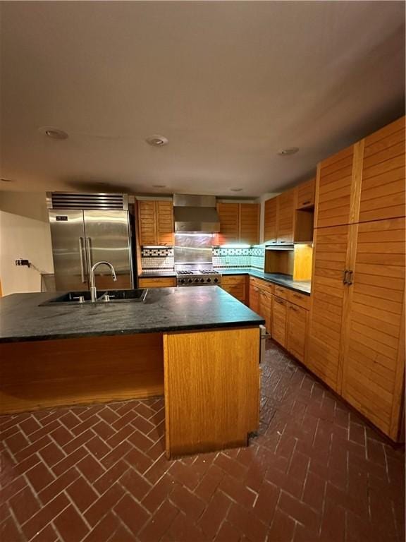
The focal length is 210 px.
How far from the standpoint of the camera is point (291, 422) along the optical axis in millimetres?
1707

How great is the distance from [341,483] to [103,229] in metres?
3.93

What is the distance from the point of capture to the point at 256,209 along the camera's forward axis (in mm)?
4395

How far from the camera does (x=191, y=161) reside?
8.50 ft

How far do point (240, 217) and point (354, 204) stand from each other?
2724mm

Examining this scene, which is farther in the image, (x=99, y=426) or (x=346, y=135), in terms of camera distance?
(x=346, y=135)

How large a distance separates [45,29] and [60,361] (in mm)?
2112

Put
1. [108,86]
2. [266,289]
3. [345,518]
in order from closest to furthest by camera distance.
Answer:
[345,518], [108,86], [266,289]

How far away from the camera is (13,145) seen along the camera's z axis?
2.13m

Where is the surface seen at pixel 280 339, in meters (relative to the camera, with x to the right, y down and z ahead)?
(1.07, 0.94, 2.91)

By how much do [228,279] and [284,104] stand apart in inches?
117

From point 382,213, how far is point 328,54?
1.06 meters

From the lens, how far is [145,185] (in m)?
3.62

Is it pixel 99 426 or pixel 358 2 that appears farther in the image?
pixel 99 426

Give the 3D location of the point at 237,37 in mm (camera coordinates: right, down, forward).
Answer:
(168, -1145, 1031)

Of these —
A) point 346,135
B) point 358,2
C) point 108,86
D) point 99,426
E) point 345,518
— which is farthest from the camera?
point 346,135

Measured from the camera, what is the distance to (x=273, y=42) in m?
1.06

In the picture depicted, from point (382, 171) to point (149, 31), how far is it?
1.69 meters

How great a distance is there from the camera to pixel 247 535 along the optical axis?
1033mm

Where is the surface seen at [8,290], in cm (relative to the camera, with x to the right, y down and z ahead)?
(-407, 41, 441)

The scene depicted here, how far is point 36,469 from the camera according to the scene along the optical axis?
1.34 m

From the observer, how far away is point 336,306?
1955mm

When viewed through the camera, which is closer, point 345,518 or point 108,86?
point 345,518
